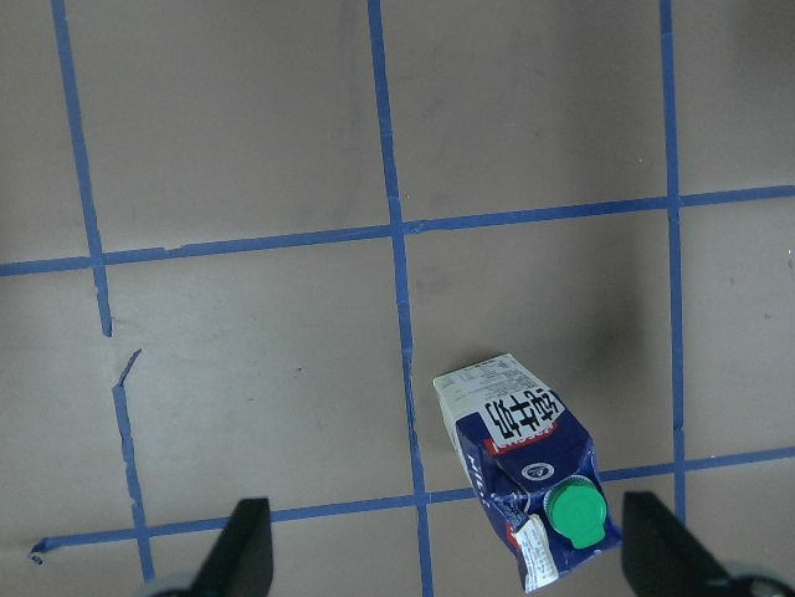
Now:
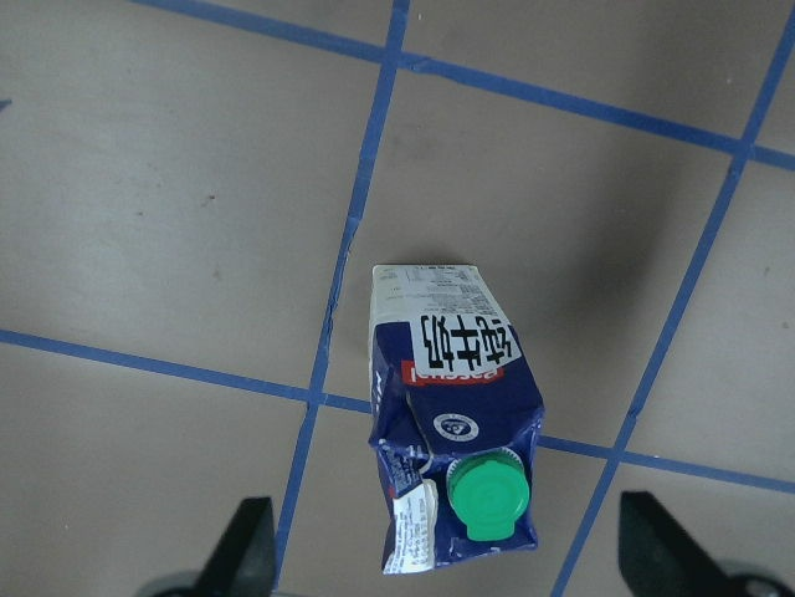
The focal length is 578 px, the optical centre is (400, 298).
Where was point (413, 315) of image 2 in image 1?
[478, 406]
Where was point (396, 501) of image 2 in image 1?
[516, 534]
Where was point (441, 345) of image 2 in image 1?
[507, 420]
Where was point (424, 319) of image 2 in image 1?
[487, 406]
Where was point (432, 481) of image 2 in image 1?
[536, 515]
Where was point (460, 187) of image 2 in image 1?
[476, 300]
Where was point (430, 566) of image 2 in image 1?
[556, 577]
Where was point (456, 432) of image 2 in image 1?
[539, 474]
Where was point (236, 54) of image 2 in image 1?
[290, 264]
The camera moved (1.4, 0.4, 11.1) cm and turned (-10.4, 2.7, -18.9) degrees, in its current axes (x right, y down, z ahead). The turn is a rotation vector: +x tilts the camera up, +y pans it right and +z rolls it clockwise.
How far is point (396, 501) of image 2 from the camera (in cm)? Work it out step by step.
In image 1: (516, 534)
Lens distortion: small
With the camera's turn undone = (516, 534) rotated by (10.4, -2.7, 18.9) degrees = (422, 438)
Disparity in y = 438 − 501 = -63 px
Pixels from centre = 438 − 298 = 140 px
Depth = (focal length × move down − pixels from centre × move ahead) ÷ disparity = (578 × 0.4 − 140 × 11.1) ÷ (-63) = (231.2 − 1554) ÷ (-63) = -1322.8 ÷ (-63) = 21.0 cm
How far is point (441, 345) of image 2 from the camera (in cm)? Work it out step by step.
In image 1: (507, 420)
Lens distortion: small
With the camera's turn undone = (507, 420) rotated by (10.4, -2.7, 18.9) degrees = (450, 337)
Disparity in x = 450 − 441 = 9 px, too small to triangulate
Estimated depth ≈ 27.9 cm
